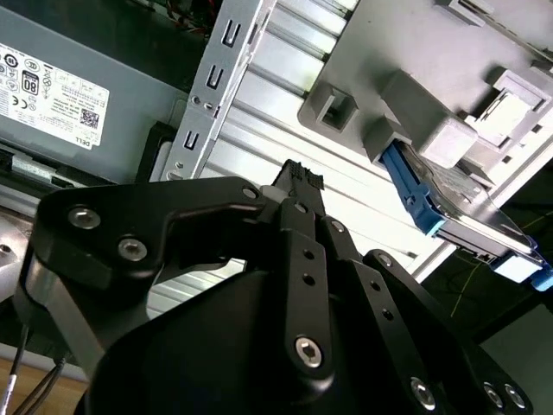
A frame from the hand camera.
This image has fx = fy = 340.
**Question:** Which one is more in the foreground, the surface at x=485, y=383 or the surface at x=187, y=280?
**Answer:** surface at x=485, y=383

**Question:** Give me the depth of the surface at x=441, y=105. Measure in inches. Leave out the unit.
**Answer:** 9

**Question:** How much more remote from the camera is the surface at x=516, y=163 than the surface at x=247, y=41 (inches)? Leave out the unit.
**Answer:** 8

